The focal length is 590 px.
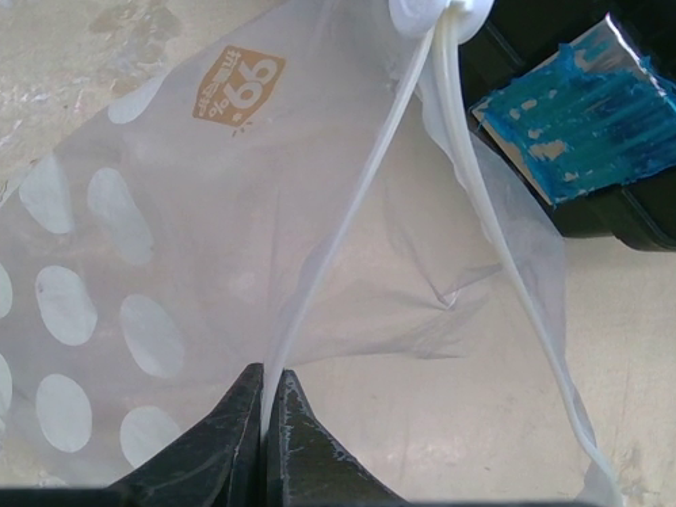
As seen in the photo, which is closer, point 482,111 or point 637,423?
point 482,111

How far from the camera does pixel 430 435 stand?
352mm

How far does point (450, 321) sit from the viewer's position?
0.360m

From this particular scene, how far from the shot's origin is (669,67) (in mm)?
239

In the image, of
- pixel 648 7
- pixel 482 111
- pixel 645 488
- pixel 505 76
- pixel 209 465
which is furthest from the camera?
pixel 645 488

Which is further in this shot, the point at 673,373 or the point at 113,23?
the point at 673,373

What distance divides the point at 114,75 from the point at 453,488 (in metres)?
0.310

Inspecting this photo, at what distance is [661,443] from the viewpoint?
0.399 metres

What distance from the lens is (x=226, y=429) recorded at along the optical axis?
0.316ft

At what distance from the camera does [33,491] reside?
31mm

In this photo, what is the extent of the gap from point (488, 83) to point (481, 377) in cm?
17.8

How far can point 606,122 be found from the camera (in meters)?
0.252

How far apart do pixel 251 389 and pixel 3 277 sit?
222 millimetres

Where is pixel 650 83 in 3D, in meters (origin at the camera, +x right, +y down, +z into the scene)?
(0.119, -0.065, 0.232)

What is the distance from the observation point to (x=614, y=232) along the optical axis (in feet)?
0.973

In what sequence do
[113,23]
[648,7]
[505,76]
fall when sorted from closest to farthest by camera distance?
[648,7]
[505,76]
[113,23]

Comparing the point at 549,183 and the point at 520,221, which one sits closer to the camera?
the point at 549,183

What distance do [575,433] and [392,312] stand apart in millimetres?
150

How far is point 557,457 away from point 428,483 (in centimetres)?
9.0

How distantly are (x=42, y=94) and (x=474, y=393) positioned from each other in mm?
302

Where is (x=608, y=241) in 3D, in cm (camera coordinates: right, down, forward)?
(17.9, -0.7, 39.9)

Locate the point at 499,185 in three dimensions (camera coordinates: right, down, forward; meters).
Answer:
(0.098, -0.041, 0.365)

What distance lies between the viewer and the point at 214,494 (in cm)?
6.9
